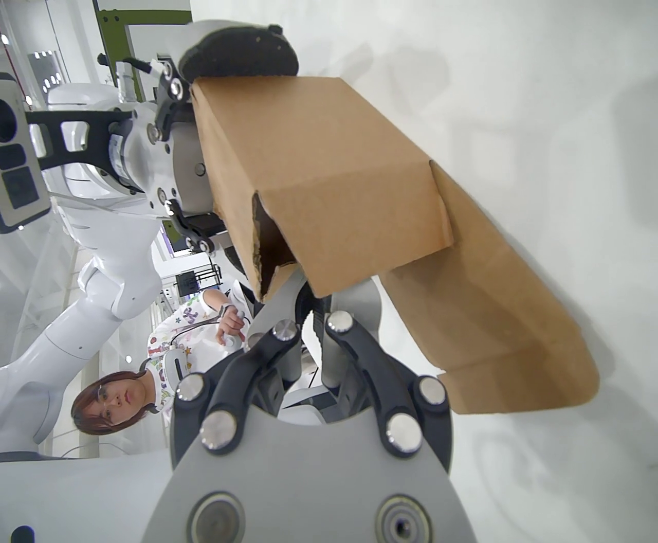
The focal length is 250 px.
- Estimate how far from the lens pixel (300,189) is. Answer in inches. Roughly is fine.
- 3 in
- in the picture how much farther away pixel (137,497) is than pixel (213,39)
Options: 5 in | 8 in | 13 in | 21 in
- 8 in
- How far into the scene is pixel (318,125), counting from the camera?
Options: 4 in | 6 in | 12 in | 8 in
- 4 in
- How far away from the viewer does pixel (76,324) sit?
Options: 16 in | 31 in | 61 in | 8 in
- 16 in
